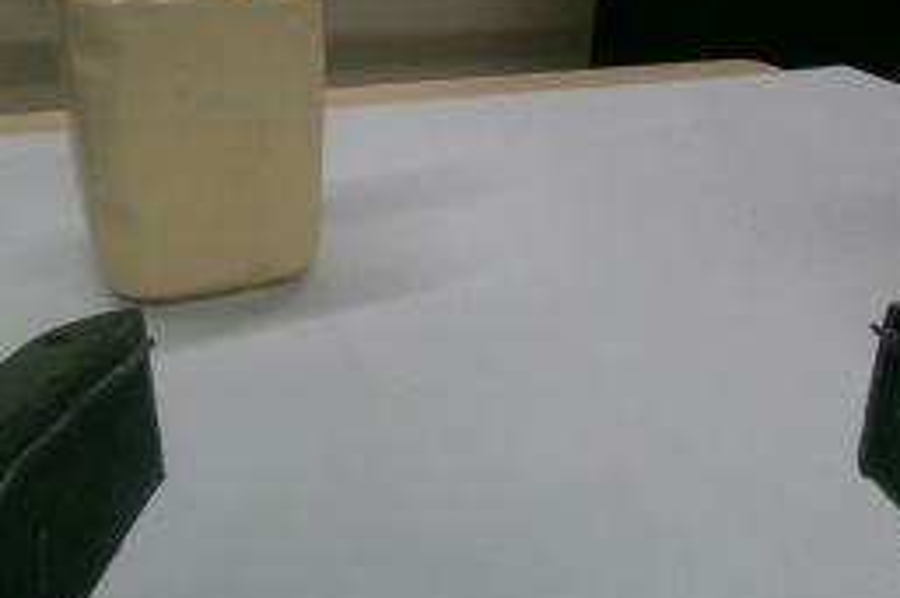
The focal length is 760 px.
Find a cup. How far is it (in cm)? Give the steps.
Position in the image: (190, 61)
Opposite edges: (72, 130), (320, 102)
Apparent size = sqrt((320 - 72)^2 + (130 - 102)^2) = 250 px
Real size: about 7.9 cm
Depth = focal length * real size / apparent size = 760 * 7.9 / 250 = 24.0 cm
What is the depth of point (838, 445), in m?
0.24
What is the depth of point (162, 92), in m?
0.23
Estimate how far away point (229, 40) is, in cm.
23.5
